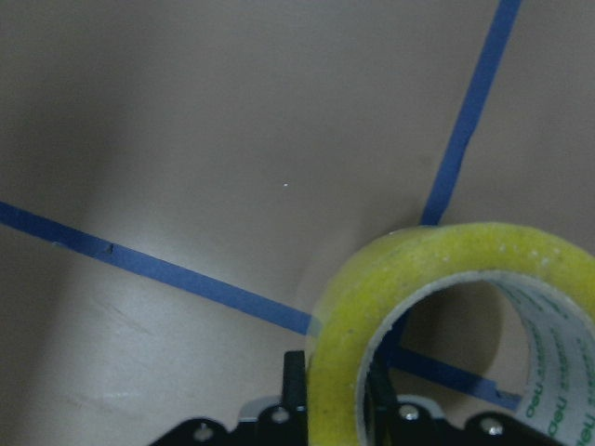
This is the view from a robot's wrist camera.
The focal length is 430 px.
* **range to the spot at pixel 546,312:** 16.3 centimetres
* **distance the tape at 418,280 to the spot at pixel 458,111:** 10.3 centimetres
* **direct distance the spot at pixel 346,347–the spot at pixel 167,223:** 11.1 centimetres
* **depth to the tape at 418,280:** 13.6 centimetres
* **camera-to-spot at pixel 111,136 distance:** 20.5 centimetres
